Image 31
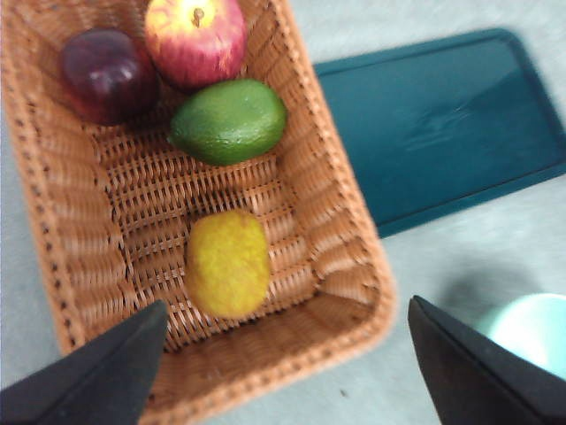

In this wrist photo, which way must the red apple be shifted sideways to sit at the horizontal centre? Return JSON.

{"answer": "right"}

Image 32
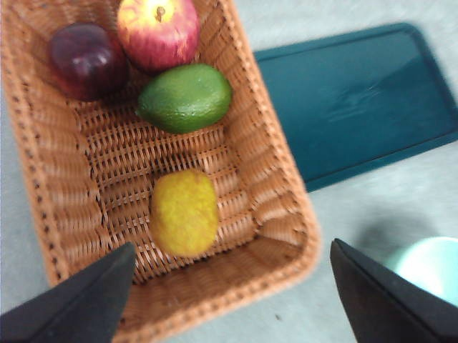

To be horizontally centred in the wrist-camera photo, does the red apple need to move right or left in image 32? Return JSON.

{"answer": "right"}

